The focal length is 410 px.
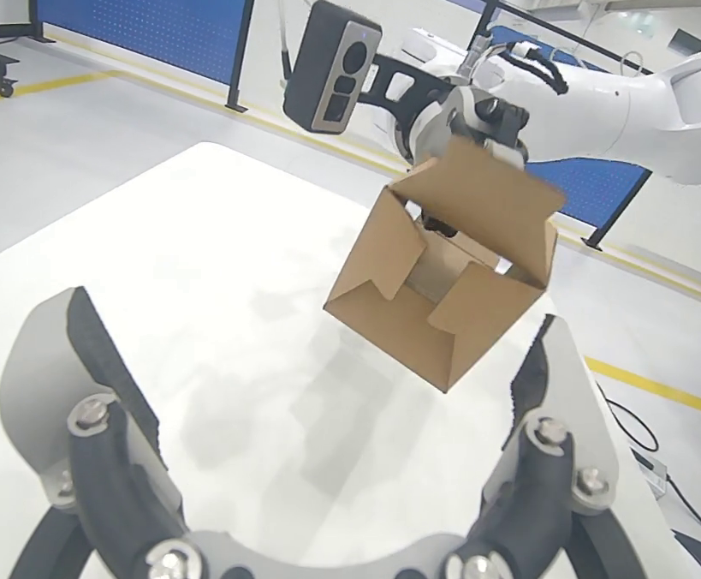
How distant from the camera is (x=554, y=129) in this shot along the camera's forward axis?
15.01 inches

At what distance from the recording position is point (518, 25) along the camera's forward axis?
2.747 metres

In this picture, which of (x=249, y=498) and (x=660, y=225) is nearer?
(x=249, y=498)

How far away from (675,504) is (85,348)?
1737mm

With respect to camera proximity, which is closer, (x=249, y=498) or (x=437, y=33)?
(x=249, y=498)

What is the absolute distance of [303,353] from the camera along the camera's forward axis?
33.9 centimetres

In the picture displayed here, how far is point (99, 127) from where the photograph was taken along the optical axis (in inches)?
77.58

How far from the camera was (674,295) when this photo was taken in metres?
2.903

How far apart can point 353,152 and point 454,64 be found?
2774 millimetres

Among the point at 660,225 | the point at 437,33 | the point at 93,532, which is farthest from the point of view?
the point at 660,225

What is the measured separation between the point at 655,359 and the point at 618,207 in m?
1.413

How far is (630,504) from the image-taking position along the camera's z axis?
1.152 ft

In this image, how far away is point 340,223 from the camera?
1.869 ft

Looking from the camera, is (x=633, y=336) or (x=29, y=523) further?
(x=633, y=336)

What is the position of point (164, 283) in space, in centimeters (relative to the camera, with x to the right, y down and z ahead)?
(-15.8, -0.5, 33.9)

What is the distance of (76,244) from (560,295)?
2396mm

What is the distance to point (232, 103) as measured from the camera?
112.51 inches

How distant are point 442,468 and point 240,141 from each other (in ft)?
8.223

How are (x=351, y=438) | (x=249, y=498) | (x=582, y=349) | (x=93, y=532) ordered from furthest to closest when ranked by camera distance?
(x=582, y=349)
(x=351, y=438)
(x=249, y=498)
(x=93, y=532)

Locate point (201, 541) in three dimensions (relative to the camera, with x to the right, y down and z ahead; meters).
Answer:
(-0.023, 0.038, 0.059)

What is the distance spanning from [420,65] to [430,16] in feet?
8.703

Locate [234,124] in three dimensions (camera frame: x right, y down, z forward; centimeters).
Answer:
(-76.8, -109.5, 269.4)

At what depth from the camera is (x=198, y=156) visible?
56.6cm
